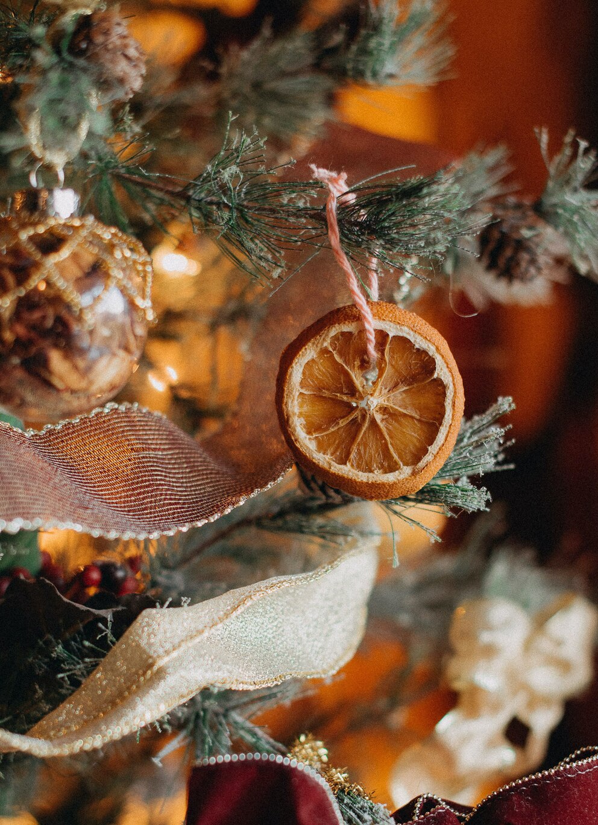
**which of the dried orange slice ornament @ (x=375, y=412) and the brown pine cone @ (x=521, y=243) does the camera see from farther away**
the brown pine cone

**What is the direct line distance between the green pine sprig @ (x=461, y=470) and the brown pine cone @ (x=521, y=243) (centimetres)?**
10.1 cm

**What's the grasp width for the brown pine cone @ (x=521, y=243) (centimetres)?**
3.5 cm

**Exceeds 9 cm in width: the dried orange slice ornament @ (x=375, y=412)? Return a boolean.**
false

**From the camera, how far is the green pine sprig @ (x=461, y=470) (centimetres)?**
32.3 cm

